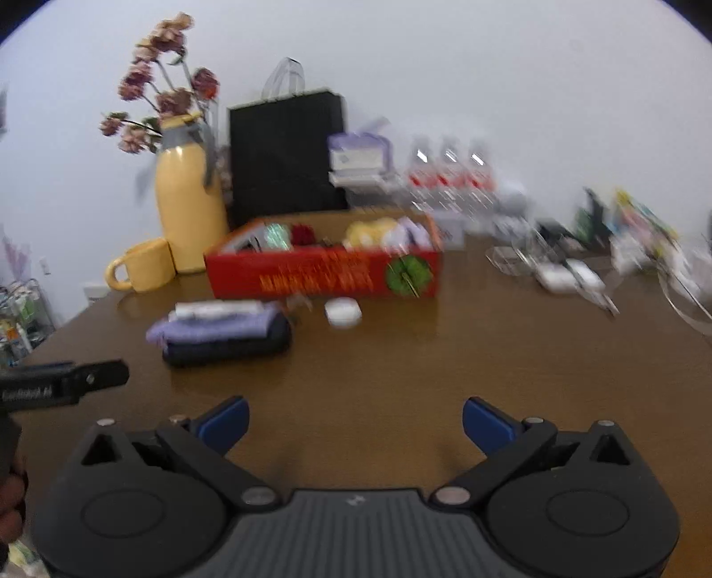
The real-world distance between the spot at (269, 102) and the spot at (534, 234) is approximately 25.4 inches.
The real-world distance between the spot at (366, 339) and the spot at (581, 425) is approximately 9.1 inches.
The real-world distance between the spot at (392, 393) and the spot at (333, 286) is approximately 7.8 inches.
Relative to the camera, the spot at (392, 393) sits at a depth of 11.0 inches.
